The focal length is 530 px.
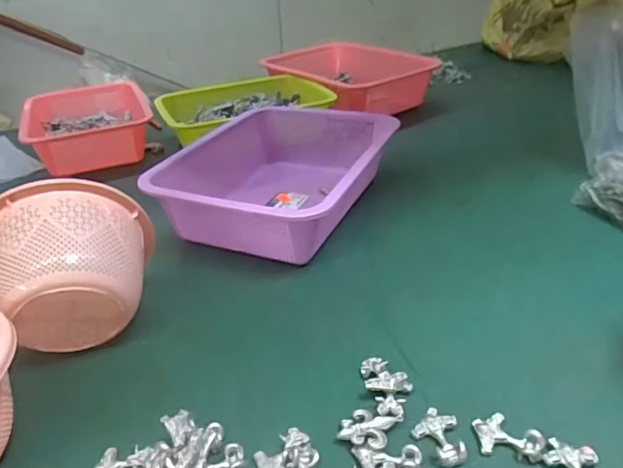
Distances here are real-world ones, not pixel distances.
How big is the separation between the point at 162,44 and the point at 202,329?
1.60 metres

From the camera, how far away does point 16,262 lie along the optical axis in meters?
0.39

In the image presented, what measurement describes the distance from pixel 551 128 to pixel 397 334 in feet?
1.69

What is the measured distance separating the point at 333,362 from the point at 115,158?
516mm

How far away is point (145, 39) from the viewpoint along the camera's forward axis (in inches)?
70.83

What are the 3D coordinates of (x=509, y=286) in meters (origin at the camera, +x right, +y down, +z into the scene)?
(0.183, 0.048, 0.505)

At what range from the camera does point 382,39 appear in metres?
2.15

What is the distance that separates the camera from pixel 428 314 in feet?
1.55

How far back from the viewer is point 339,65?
3.577 feet

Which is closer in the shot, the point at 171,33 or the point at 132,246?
the point at 132,246

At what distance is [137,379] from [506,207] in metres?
0.44

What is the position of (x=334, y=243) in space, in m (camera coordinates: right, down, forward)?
(0.024, 0.010, 0.572)

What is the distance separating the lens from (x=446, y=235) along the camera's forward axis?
0.58 metres

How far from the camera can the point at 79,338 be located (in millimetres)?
424

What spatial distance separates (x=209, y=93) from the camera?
0.89 m

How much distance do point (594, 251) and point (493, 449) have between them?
284mm

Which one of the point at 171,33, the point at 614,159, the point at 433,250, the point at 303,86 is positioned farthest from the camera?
the point at 171,33

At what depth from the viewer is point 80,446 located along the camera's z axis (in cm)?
36.2

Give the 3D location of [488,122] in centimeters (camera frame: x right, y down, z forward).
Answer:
(29.1, -18.4, 89.7)

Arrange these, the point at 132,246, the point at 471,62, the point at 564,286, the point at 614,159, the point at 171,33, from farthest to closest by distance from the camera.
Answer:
1. the point at 171,33
2. the point at 471,62
3. the point at 614,159
4. the point at 564,286
5. the point at 132,246

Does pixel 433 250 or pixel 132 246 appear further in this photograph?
pixel 433 250

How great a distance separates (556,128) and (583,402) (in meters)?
0.53

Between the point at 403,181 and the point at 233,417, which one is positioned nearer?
the point at 233,417
